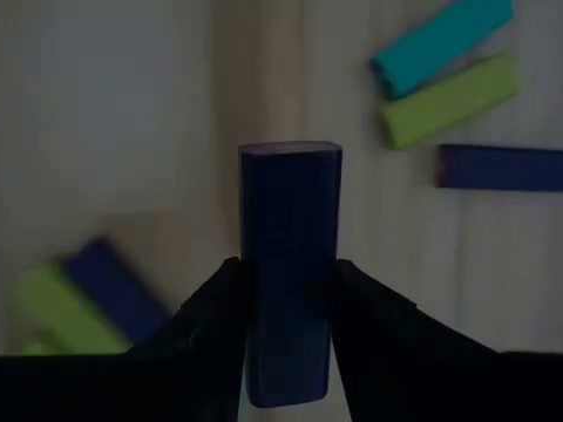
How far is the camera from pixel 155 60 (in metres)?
0.194

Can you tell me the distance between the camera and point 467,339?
6.6 centimetres

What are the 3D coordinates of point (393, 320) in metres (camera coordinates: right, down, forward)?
(0.020, 0.020, 0.071)

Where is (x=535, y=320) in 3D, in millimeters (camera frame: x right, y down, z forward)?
(162, 71, 256)

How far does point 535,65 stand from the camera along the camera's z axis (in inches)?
9.23

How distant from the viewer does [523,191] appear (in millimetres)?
243

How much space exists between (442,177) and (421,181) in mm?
12

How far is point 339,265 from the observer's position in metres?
0.103

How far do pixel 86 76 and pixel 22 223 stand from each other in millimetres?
84

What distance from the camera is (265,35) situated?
8.00 inches

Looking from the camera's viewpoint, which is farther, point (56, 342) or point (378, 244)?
point (378, 244)

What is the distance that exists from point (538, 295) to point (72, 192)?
288 mm

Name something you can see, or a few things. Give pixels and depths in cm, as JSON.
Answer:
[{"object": "purple block", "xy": [289, 251], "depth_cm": 9.4}]

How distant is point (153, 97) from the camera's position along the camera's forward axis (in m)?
0.196

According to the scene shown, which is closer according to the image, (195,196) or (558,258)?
(195,196)

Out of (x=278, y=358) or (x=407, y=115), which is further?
(x=407, y=115)

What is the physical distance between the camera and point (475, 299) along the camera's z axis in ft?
0.806

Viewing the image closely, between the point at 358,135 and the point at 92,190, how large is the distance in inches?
5.88
